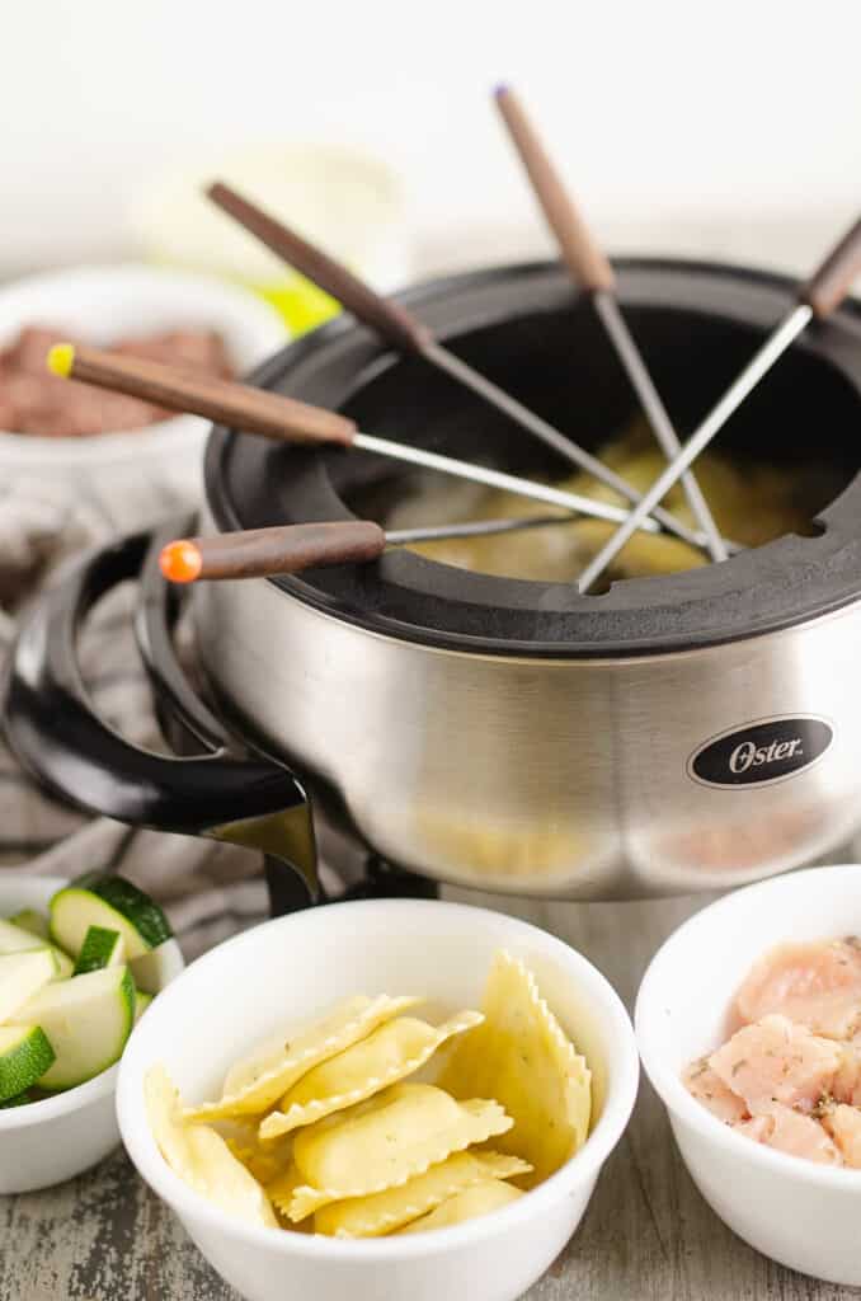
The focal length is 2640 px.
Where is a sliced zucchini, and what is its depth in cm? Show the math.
Pixel: (84, 1024)
Opposite edges: (45, 1088), (117, 967)
Apparent size = sqrt((117 - 45)^2 + (1088 - 967)^2) = 141 px
True size: about 3.4 cm
Depth = focal length * true size / apparent size = 2640 * 3.4 / 141 = 63.7 cm
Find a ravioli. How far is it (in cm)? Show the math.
Pixel: (295, 1057)
Opposite edges: (189, 1119), (418, 999)
Apparent size = sqrt((418 - 189)^2 + (1119 - 999)^2) = 259 px
True size: about 6.0 cm
Depth = focal length * true size / apparent size = 2640 * 6.0 / 259 = 61.2 cm
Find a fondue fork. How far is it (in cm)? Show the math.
Pixel: (292, 422)
Opposite edges: (48, 355), (657, 526)
Apparent size = sqrt((657 - 48)^2 + (526 - 355)^2) = 633 px
True size: about 15.7 cm
Depth = focal length * true size / apparent size = 2640 * 15.7 / 633 = 65.5 cm
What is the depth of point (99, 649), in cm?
78.3
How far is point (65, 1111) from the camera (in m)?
0.622
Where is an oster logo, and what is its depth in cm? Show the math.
Pixel: (761, 752)
Opposite edges: (688, 770), (832, 734)
Apparent size = sqrt((832 - 688)^2 + (770 - 734)^2) = 148 px
True size: about 3.5 cm
Depth = focal length * true size / apparent size = 2640 * 3.5 / 148 = 62.4 cm
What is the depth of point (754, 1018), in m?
0.631
